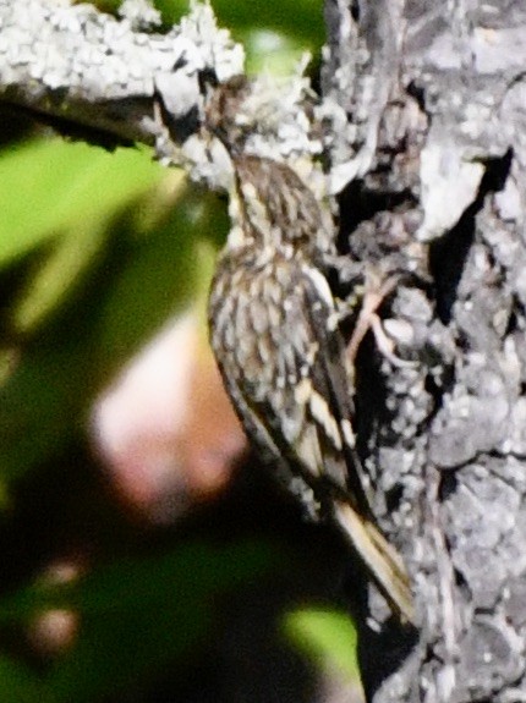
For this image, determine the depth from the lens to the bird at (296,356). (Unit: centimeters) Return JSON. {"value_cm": 53}
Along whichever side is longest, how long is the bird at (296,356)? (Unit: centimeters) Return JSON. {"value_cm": 12}
